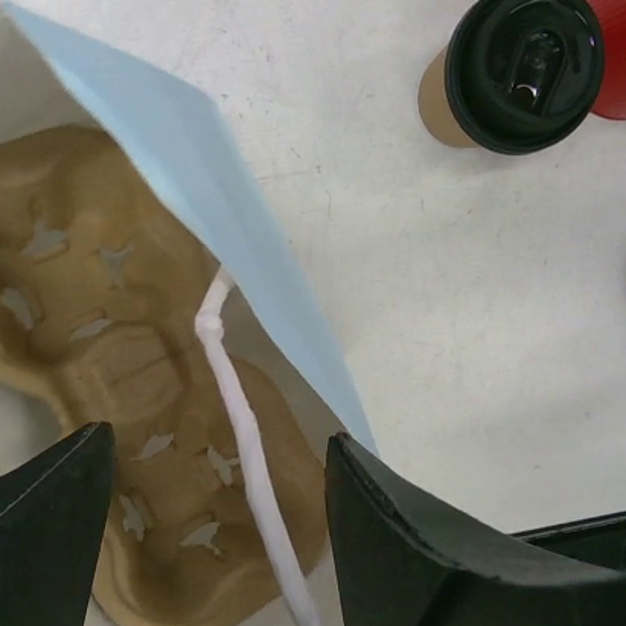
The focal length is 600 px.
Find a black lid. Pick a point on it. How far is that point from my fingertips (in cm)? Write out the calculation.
Where the fingertips would meet: pixel (217, 441), depth ≈ 14.9 cm
Black lid: pixel (523, 76), depth ≈ 31.7 cm
Forward = object depth - fingertip depth = 31.7 - 14.9 = 16.8 cm
Right of the fingertips ≈ 15.8 cm
Down from the fingertips ≈ -17.5 cm
Straight-line distance = √(forward² + right² + down²) = √(16.8² + 15.8² + (-17.5)²) = 29.0 cm
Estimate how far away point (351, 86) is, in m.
0.410
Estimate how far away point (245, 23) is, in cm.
39.6
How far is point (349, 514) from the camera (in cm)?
11.4
